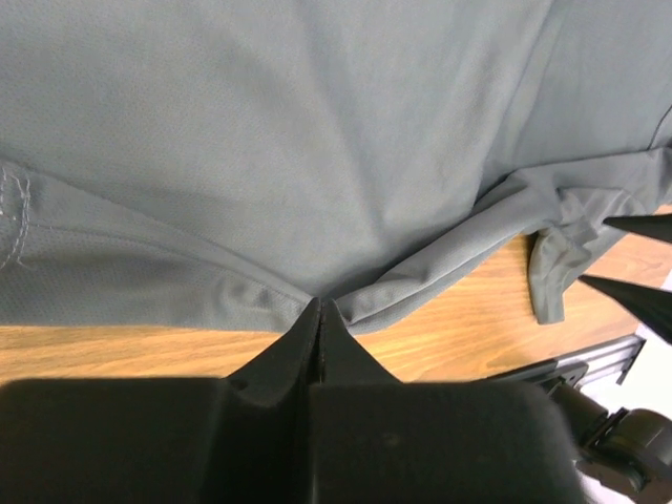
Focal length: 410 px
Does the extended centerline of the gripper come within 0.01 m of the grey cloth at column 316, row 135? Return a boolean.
false
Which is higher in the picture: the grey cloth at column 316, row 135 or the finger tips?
the grey cloth at column 316, row 135
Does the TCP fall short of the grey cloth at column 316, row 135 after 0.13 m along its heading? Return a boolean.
false
